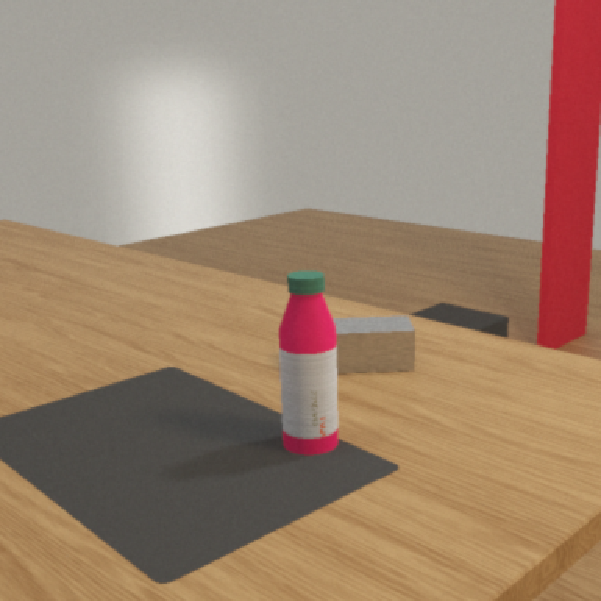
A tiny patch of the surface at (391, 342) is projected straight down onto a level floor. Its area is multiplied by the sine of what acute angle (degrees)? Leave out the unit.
0
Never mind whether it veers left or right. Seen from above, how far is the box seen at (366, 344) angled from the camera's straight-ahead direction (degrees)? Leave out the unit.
89
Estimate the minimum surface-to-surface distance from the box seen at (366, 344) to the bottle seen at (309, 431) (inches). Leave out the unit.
5.4
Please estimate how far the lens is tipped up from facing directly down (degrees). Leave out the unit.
74
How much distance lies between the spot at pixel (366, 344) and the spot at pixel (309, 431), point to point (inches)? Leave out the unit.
7.7
